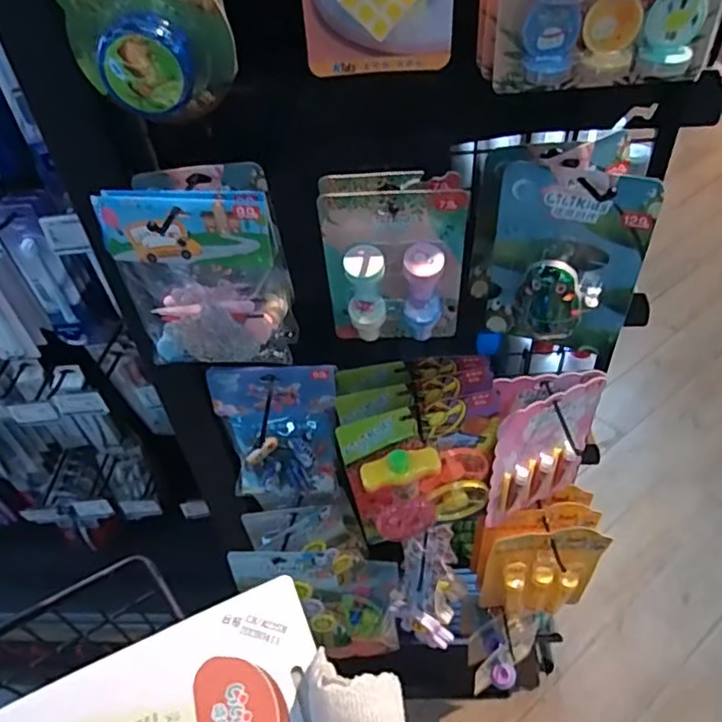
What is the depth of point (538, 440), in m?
0.635
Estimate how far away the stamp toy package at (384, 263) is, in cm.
42.1
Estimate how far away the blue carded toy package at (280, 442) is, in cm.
64.6
